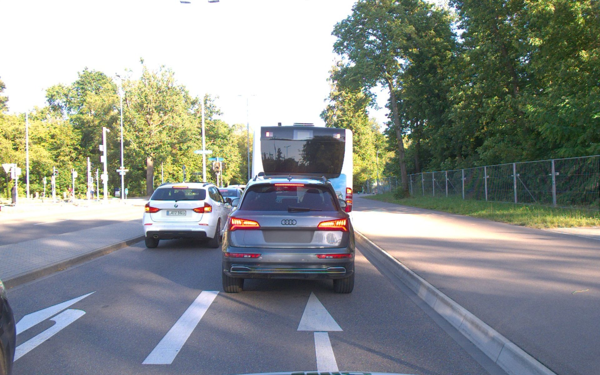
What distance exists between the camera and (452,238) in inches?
482

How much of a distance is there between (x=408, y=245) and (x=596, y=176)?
11640 millimetres

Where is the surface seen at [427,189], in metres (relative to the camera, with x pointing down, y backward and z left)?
(0.38, -39.24, -9.57)

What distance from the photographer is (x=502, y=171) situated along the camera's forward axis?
27.3 m

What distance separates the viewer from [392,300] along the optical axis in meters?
6.77

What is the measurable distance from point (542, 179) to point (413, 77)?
2340 centimetres

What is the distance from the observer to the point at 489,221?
16592 millimetres

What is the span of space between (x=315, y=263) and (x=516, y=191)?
19.5 metres

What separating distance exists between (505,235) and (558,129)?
9215mm

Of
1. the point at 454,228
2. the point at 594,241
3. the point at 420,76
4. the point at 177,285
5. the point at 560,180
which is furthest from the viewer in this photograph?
the point at 420,76

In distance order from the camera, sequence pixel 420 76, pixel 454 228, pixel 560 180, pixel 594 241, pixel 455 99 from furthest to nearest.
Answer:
pixel 420 76, pixel 455 99, pixel 560 180, pixel 454 228, pixel 594 241

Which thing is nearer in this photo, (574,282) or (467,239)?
(574,282)

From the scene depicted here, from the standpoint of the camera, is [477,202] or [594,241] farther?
[477,202]

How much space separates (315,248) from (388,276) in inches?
103

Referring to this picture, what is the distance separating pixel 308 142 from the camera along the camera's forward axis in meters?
12.3

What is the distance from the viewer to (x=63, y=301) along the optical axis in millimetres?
6710

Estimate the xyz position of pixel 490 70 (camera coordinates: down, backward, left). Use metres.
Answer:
(-6.21, -28.92, -10.66)

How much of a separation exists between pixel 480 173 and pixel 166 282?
24808 mm

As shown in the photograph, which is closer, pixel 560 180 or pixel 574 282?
pixel 574 282

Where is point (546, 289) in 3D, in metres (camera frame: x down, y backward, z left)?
(1.27, -6.42, -3.07)

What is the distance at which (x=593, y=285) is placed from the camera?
6573 millimetres

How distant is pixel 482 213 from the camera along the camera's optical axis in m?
19.3

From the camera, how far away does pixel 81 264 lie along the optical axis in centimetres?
968
